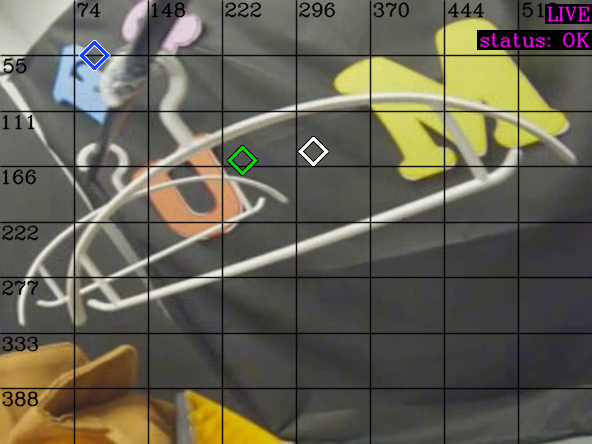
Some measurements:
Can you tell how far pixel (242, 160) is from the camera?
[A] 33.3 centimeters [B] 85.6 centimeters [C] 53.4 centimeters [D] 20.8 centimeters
[B] 85.6 centimeters
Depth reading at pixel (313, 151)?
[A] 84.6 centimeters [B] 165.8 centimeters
[A] 84.6 centimeters
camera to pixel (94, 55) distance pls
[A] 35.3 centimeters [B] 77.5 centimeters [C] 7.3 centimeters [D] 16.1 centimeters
[B] 77.5 centimeters
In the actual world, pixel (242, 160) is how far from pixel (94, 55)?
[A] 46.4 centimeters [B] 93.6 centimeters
[A] 46.4 centimeters
